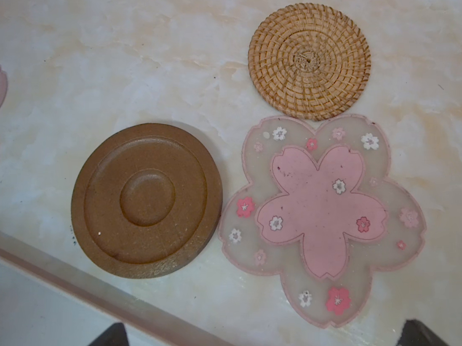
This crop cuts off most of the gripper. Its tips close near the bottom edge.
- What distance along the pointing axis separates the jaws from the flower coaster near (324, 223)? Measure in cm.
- 11.8 cm from the fingertips.
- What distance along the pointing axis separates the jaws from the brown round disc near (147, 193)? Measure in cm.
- 12.6 cm from the fingertips.
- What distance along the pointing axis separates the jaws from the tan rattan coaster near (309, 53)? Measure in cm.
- 21.2 cm from the fingertips.
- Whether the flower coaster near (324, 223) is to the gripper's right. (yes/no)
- Yes
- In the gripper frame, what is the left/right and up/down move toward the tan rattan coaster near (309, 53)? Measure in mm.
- The gripper should go 40 mm right and 69 mm up.
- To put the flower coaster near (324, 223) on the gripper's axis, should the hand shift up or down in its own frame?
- For pointing at the flower coaster near (324, 223), the required vertical shift in the gripper's frame is down.
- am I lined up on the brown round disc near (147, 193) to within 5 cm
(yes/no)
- No
